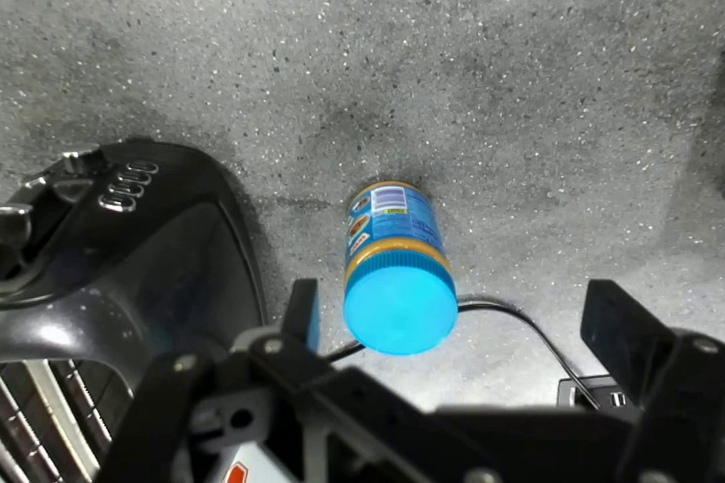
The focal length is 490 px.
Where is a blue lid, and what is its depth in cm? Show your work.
Position in the image: (399, 294)
Opposite edges: (344, 302), (456, 302)
Span in pixels = 456 − 344 = 112 px
Physical span ≈ 7.1 cm
Distance = focal length × physical span ÷ span in pixels = 490 × 7.1 ÷ 112 = 31.1 cm
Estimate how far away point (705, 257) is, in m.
0.448
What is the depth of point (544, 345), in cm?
50.2
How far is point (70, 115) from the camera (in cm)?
37.3
